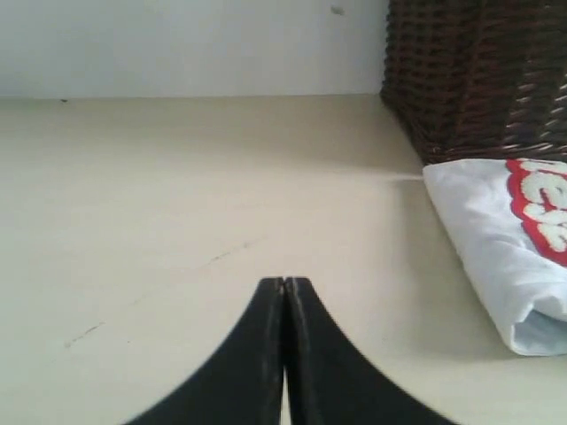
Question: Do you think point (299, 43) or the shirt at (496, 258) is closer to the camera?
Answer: The shirt at (496, 258)

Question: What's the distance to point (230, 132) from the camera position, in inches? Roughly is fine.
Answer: Approx. 23 in

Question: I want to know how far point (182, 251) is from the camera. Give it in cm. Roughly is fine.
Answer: Approx. 39 cm

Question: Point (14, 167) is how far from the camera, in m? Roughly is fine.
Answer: Approx. 0.50 m

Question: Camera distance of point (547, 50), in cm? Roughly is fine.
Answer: Approx. 41 cm

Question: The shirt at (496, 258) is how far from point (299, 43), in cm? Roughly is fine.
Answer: Approx. 43 cm

